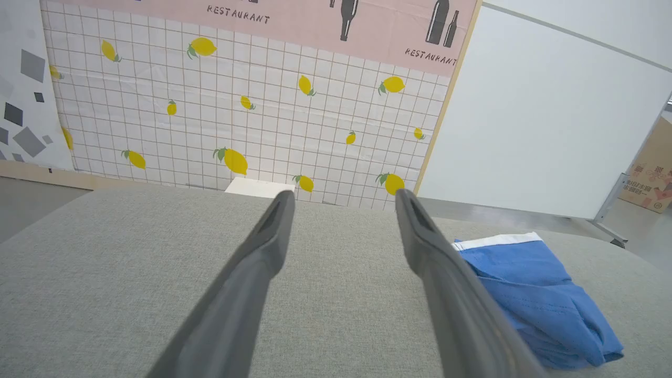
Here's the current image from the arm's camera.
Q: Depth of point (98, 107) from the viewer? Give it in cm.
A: 80.3
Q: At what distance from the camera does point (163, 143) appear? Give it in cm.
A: 87.0
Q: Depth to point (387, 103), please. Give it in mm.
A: 854
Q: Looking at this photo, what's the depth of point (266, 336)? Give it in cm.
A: 21.7
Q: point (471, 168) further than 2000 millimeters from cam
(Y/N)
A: N.
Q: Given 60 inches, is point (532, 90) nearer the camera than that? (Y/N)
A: Y.
